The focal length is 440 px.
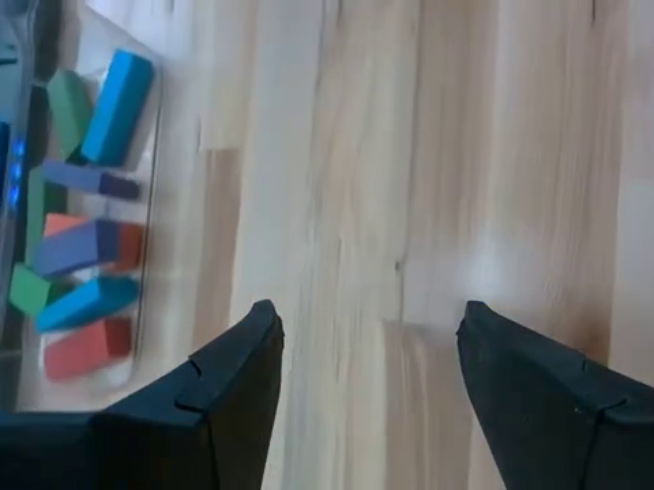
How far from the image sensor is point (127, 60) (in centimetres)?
28.6

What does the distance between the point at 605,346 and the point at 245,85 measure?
21.6 centimetres

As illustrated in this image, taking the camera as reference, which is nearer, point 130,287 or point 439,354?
point 439,354

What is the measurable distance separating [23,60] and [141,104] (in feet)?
0.511

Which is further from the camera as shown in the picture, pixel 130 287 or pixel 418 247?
pixel 130 287

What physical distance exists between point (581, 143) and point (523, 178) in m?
0.022

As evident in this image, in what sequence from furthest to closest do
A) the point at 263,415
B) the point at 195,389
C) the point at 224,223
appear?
the point at 224,223 → the point at 263,415 → the point at 195,389

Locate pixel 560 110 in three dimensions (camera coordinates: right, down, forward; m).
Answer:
(0.087, -0.050, 0.163)

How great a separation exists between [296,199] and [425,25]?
0.100 meters

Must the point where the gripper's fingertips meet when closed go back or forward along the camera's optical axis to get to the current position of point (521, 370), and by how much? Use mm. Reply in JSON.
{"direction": "back", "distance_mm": 34}

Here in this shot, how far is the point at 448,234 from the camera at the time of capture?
18.1 cm

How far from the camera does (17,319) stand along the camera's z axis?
0.351m

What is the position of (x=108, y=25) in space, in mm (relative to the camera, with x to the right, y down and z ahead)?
(-168, -169, 337)

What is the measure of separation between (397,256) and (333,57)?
0.350ft

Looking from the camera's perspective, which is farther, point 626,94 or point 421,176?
point 421,176

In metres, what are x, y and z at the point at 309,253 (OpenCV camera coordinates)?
(-0.008, 0.004, 0.217)

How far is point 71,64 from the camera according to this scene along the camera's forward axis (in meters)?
0.360

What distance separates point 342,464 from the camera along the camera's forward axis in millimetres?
197

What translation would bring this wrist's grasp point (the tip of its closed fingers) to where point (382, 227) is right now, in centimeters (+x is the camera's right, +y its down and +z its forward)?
(1.4, -2.8, 8.9)

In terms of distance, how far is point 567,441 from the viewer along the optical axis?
6.4cm

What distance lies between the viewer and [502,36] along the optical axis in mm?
177

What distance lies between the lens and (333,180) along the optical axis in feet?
0.704

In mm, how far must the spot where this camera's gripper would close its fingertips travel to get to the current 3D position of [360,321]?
91

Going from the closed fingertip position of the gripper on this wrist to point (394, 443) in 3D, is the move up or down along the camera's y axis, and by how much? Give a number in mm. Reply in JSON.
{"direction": "down", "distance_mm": 64}

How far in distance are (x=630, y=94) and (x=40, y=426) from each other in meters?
0.186

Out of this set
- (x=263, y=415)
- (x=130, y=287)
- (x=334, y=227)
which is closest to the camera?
(x=263, y=415)

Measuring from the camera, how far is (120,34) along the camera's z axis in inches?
12.86
